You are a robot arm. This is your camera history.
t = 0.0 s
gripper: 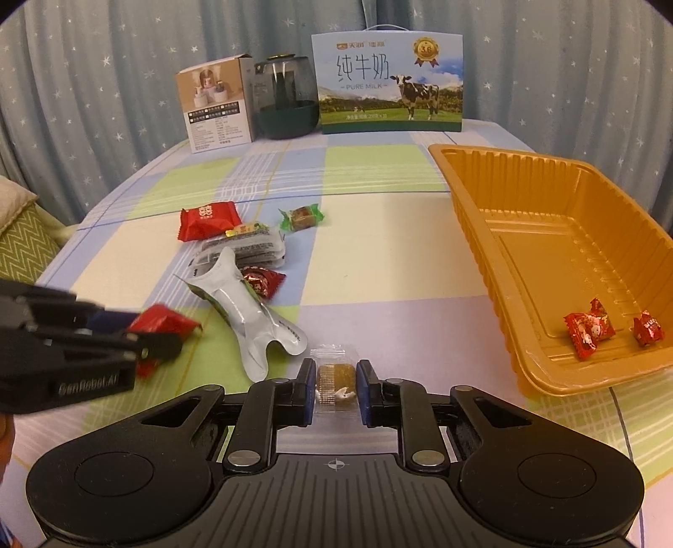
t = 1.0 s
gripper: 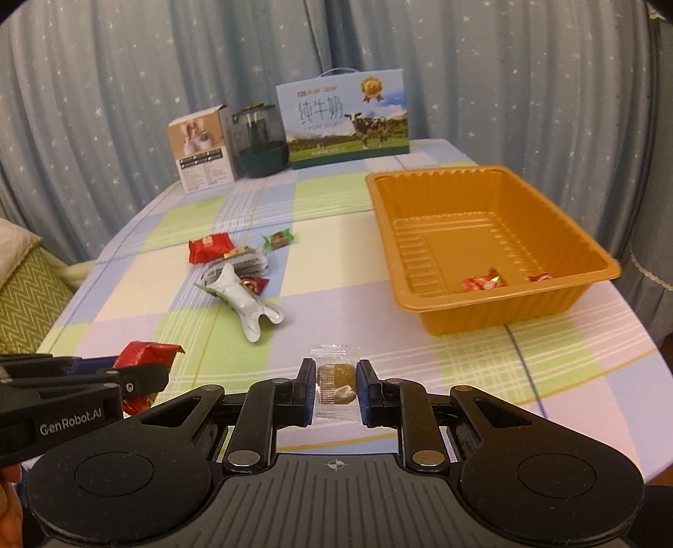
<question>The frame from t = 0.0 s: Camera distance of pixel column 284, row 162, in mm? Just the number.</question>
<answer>449</answer>
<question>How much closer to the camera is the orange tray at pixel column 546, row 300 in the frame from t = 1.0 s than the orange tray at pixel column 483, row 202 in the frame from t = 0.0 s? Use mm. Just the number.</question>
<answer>71</answer>
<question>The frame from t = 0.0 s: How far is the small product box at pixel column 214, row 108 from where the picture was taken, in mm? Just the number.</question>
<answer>509</answer>
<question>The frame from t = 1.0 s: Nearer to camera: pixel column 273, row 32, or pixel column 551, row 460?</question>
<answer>pixel column 551, row 460</answer>
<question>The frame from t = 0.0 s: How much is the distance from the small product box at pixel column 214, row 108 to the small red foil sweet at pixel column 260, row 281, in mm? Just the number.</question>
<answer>479</answer>
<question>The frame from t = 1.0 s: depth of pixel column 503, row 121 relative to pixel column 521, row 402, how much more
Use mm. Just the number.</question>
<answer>566</answer>
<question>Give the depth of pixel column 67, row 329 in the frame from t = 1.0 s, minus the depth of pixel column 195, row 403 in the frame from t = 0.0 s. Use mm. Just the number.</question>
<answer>278</answer>
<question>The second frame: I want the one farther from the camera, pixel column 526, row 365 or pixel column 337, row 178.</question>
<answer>pixel column 337, row 178</answer>
